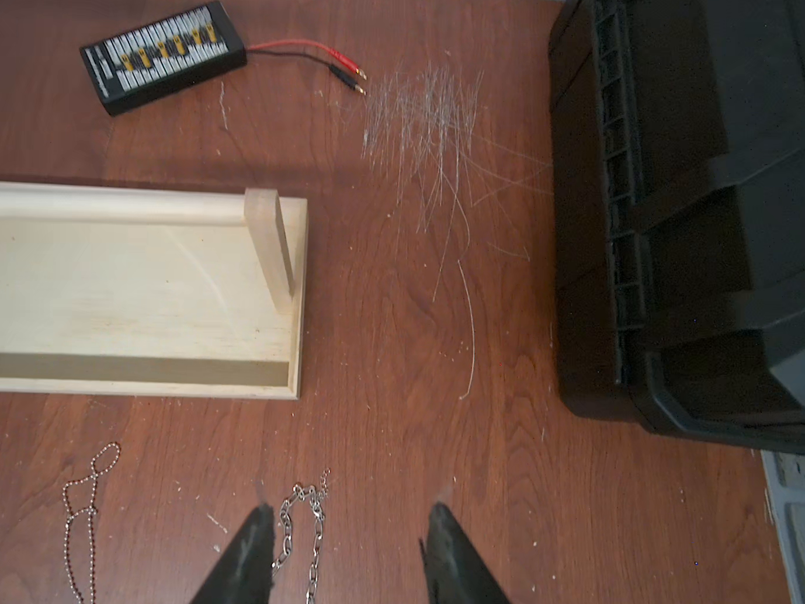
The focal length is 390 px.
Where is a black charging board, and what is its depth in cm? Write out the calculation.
Pixel: (166, 56)
Edges: (93, 83), (234, 29)
Apparent span = √((234 − 93)² + (83 − 29)²) = 151 px
Physical span ≈ 14.1 cm
Distance = focal length × physical span ÷ apparent span = 390 × 14.1 ÷ 151 = 36.4 cm
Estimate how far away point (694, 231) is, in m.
0.21
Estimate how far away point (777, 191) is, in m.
0.19
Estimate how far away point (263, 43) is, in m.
0.41
